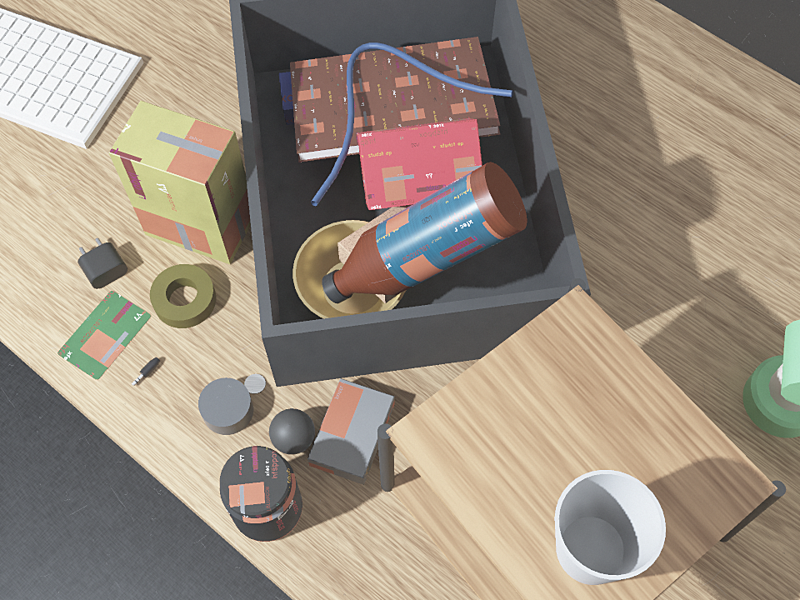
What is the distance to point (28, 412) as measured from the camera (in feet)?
5.831

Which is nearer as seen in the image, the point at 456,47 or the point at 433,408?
the point at 433,408

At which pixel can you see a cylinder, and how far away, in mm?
(226, 406), 1001 mm

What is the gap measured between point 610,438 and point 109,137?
66.1 cm

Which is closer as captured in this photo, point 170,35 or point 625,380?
point 625,380

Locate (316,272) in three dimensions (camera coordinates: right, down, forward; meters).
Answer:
(-0.087, -0.028, 1.076)

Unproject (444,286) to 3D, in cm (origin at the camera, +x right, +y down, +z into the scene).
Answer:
(4.6, -1.4, 108.1)

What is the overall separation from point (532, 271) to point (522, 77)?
0.653ft

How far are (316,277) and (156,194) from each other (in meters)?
0.181

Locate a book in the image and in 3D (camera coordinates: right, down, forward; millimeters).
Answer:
(387, 94), at (-13, -216, 1095)

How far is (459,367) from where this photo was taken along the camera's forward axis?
3.427 feet

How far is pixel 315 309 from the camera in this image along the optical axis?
1.038 meters

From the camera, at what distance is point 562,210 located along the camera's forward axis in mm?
985

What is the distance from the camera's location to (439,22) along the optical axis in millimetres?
1171

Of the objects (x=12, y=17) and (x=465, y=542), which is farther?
(x=12, y=17)

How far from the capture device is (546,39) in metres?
1.227

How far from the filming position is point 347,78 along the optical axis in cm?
110.1

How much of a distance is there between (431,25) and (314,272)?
323mm

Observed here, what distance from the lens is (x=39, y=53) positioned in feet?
3.931
